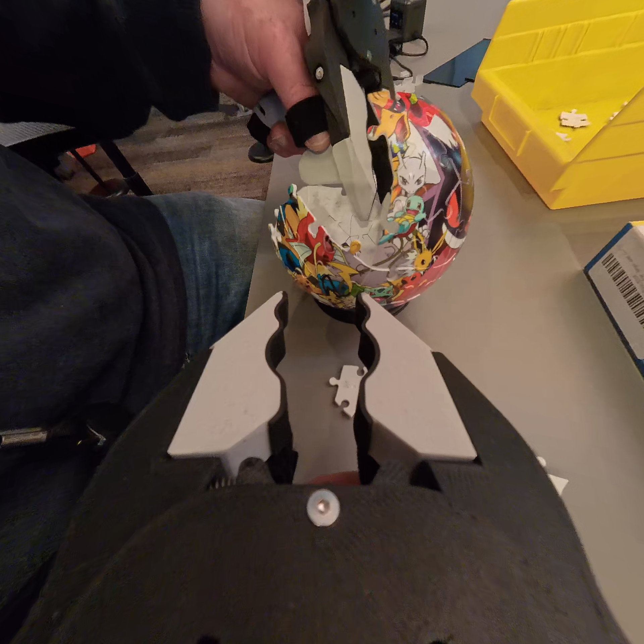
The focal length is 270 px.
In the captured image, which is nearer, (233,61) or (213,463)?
(213,463)

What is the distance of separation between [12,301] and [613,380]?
1.157 ft

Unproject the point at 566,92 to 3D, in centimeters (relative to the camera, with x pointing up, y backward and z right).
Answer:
(28.3, -33.3, 30.2)

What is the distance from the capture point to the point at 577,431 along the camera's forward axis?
0.165 m

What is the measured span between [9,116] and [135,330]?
0.755ft

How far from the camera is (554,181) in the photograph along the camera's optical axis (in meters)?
0.228

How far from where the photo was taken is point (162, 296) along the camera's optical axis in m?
0.239

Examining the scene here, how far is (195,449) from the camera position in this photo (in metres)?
0.063

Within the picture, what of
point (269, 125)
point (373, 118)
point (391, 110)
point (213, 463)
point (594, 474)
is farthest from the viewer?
point (269, 125)

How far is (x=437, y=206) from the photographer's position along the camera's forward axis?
13.4cm

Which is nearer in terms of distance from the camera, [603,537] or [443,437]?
[443,437]

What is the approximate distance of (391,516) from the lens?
4.9cm

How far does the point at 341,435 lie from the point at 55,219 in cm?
23.1

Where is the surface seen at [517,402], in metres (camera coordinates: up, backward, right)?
(-0.053, -0.177, 0.128)

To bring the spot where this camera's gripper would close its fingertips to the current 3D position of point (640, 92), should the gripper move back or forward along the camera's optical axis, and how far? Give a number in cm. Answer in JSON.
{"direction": "forward", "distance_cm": 1.9}

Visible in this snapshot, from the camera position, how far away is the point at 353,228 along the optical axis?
5.42 inches

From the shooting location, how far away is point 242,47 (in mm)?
181

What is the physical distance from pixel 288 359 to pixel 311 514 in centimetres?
16.6

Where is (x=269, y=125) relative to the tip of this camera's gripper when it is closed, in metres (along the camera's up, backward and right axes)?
(0.152, -0.077, -0.045)

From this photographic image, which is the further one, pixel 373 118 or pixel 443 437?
pixel 373 118

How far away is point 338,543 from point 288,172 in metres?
0.384

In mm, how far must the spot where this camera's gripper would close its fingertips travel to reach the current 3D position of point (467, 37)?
729

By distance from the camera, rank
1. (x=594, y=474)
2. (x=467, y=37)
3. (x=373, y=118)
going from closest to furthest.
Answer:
(x=594, y=474), (x=373, y=118), (x=467, y=37)

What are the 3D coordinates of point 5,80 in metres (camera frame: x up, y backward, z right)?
(0.178, -0.199, -0.234)

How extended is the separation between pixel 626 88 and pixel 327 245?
1.590 feet

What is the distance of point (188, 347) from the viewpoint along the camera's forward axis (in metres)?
0.269

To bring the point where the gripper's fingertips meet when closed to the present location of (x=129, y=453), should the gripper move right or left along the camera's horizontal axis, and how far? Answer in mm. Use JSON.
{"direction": "left", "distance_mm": 45}
